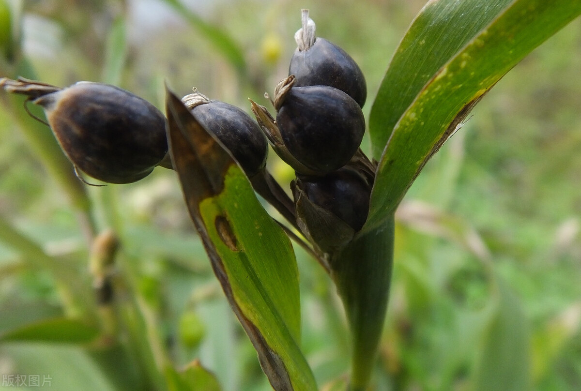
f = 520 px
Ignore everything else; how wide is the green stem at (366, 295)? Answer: About 0.5 cm.
